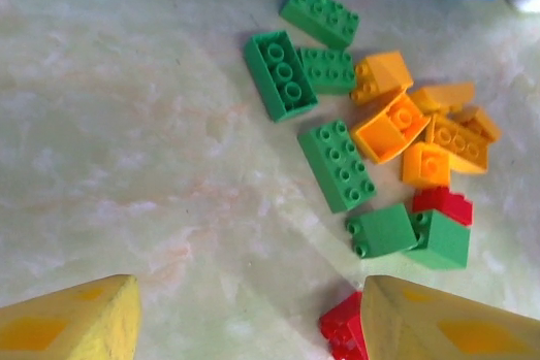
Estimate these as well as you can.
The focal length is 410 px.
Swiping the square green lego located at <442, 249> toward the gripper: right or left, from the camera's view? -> left
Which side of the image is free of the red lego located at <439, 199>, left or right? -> left
